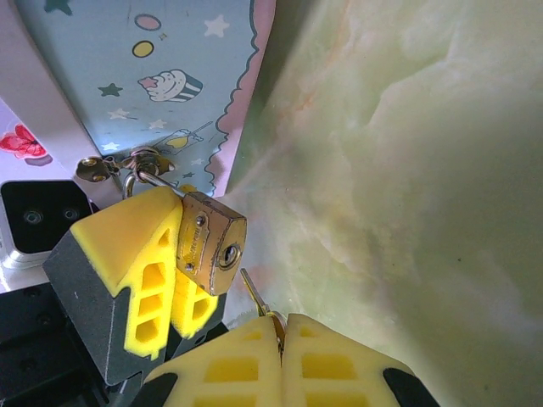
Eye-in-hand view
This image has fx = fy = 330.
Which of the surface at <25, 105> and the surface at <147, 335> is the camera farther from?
the surface at <147, 335>
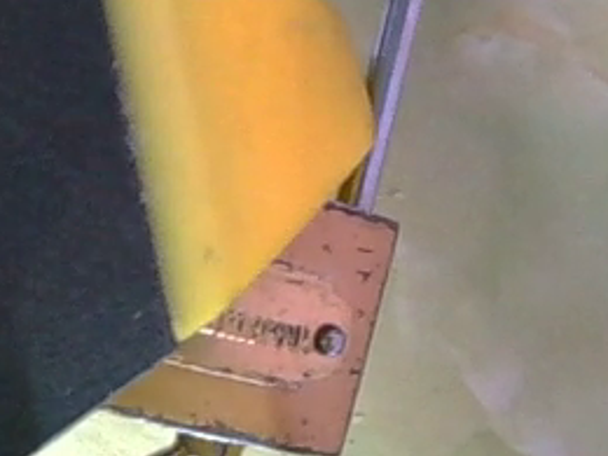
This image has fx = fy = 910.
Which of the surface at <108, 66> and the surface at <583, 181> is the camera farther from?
the surface at <583, 181>
